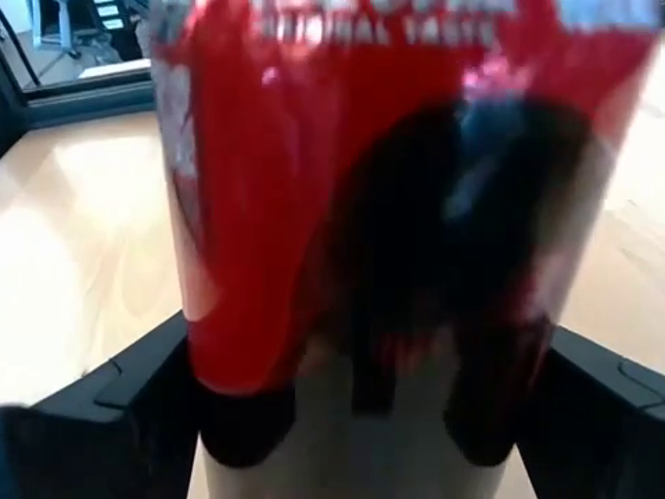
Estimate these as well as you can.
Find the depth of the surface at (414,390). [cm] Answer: about 6.9 cm
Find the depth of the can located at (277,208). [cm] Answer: about 5.5 cm
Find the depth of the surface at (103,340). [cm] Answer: about 19.0 cm
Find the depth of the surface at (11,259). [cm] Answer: about 24.7 cm
